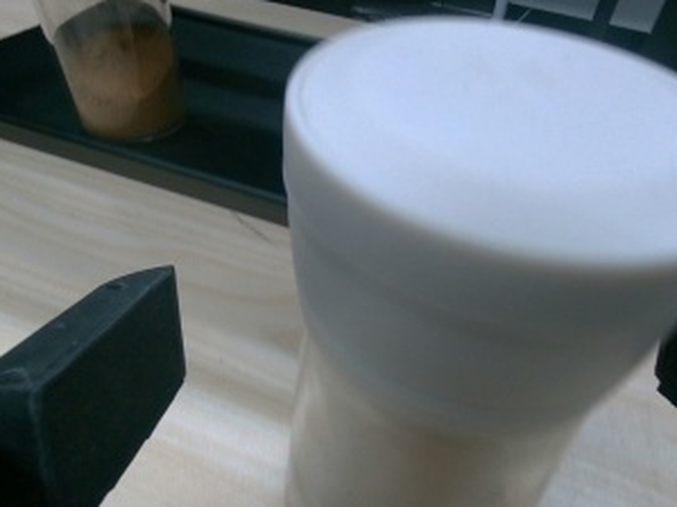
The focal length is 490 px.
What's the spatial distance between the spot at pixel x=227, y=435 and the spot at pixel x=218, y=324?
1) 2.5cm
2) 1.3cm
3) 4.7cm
3
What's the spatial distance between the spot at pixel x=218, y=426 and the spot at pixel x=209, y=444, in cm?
0.7cm
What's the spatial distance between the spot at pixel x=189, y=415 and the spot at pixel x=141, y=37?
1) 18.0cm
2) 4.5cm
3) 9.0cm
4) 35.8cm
1
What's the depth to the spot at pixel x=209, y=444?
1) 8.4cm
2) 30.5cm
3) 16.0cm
3
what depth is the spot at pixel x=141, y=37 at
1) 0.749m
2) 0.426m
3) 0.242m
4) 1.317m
3
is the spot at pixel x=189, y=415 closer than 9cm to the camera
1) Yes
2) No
2
